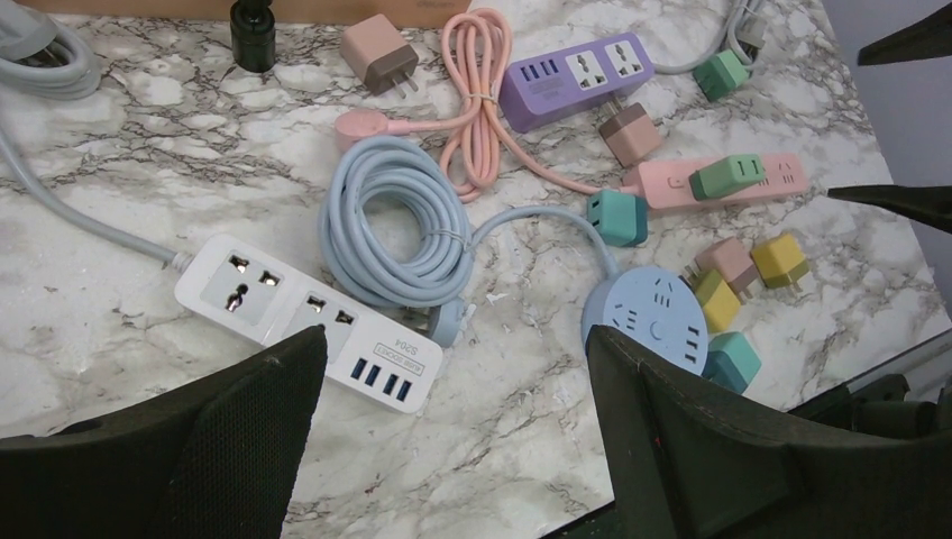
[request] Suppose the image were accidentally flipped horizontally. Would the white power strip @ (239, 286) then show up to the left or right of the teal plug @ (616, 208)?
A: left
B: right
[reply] B
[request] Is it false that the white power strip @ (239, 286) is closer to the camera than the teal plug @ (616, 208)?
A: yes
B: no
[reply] B
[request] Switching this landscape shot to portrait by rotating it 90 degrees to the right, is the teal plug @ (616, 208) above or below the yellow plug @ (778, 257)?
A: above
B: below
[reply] A
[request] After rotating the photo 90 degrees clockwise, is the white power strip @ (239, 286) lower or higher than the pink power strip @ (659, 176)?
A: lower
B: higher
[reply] B
